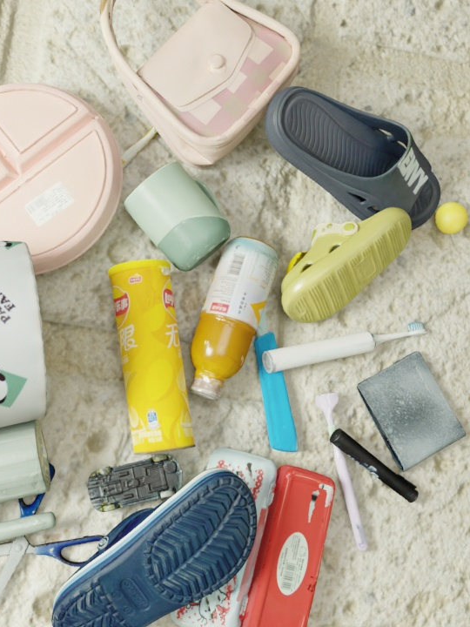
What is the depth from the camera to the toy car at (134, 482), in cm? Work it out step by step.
Edge pixels: (88, 495), (182, 471)
True size across the line of sight ≈ 10.8 cm
Size in pixels = sqrt((182 - 88)^2 + (495 - 471)^2) = 97 px
Focal length ≈ 800 px
Distance from the camera = focal length * true size / size in pixels = 800 * 10.8 / 97 = 89.1 cm
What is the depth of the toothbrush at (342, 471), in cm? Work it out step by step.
Edge pixels: (323, 393), (367, 548)
True size across the line of sight ≈ 19.1 cm
Size in pixels = sqrt((367 - 323)^2 + (548 - 393)^2) = 161 px
Distance from the camera = focal length * true size / size in pixels = 800 * 19.1 / 161 = 94.9 cm
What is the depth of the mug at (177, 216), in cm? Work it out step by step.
Edge pixels: (148, 176), (213, 254)
True size across the line of sight ≈ 11.8 cm
Size in pixels = sqrt((213 - 148)^2 + (254 - 176)^2) = 102 px
Distance from the camera = focal length * true size / size in pixels = 800 * 11.8 / 102 = 92.5 cm
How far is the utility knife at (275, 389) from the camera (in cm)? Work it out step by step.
Edge pixels: (261, 310), (285, 451)
True size across the line of sight ≈ 16.9 cm
Size in pixels = sqrt((285 - 261)^2 + (451 - 310)^2) = 143 px
Distance from the camera = focal length * true size / size in pixels = 800 * 16.9 / 143 = 94.5 cm
